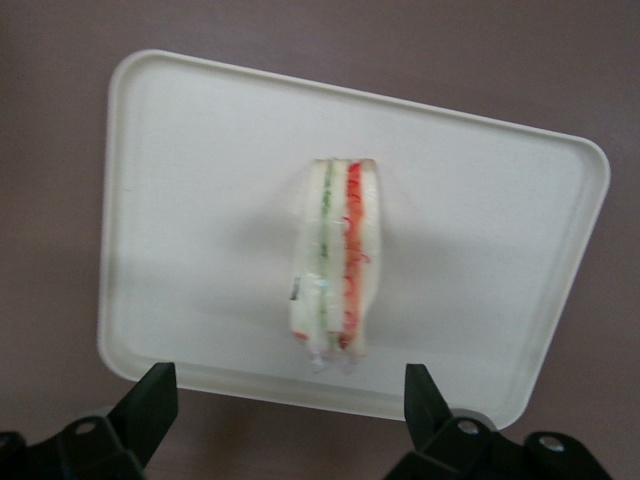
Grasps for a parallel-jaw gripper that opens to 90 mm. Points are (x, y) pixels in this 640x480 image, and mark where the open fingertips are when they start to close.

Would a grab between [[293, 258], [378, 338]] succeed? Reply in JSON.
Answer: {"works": false, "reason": "slips"}

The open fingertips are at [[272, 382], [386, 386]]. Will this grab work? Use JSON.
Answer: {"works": false, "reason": "misses"}

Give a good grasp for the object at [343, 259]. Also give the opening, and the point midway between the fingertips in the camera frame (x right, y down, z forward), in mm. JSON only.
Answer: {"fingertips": [[276, 296], [397, 303]], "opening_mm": 79, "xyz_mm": [10, 36, 253]}

